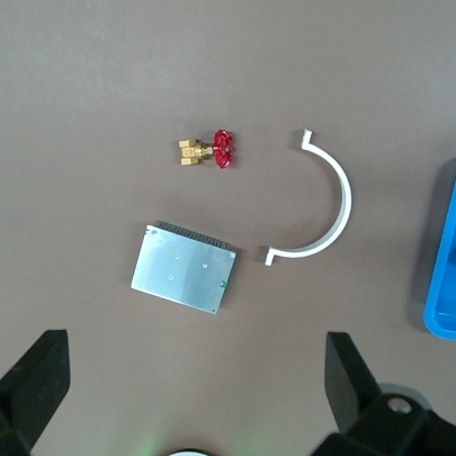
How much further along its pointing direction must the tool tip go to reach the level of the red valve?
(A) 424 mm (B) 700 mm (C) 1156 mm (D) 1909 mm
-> (A)
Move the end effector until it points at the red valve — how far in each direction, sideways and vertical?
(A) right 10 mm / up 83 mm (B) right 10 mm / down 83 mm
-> (A)
